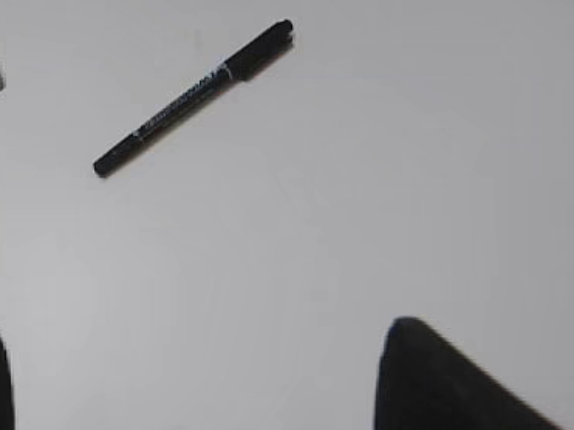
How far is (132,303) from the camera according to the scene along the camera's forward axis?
34.3 centimetres

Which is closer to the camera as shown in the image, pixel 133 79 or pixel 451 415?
pixel 451 415

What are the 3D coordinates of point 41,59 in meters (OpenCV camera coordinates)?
(-0.134, -0.085, 0.404)

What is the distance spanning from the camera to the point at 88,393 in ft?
1.055

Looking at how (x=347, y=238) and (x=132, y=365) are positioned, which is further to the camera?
(x=347, y=238)

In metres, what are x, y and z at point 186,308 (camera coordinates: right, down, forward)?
(-0.046, 0.043, 0.344)

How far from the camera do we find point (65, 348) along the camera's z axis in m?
0.330

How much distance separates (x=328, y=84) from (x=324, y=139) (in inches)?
1.41

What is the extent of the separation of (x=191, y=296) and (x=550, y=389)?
0.529ft

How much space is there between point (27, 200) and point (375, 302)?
0.572ft

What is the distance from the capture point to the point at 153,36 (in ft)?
1.371

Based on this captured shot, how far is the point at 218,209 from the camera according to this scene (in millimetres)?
370

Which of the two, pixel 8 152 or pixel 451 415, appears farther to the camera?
pixel 8 152

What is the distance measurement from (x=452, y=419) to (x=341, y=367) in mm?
247

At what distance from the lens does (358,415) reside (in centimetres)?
32.9

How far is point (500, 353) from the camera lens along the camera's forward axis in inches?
13.74

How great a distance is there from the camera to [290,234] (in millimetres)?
367

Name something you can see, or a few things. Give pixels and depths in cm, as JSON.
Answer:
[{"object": "black pen", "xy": [192, 95], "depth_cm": 39.1}]
